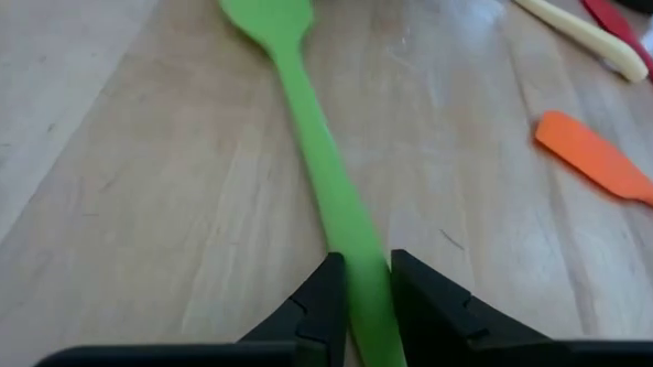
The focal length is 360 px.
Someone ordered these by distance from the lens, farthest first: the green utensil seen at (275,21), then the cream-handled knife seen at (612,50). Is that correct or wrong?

wrong

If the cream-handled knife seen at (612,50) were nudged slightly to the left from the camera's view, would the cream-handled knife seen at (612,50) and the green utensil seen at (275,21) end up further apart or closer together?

closer together

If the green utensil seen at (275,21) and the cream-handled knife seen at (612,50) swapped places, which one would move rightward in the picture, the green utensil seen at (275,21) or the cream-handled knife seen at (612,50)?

the green utensil

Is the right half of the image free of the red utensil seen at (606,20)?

no

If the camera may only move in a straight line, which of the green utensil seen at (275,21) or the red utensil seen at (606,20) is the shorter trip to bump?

the green utensil

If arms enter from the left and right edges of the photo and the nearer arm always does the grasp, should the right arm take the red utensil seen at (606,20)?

yes

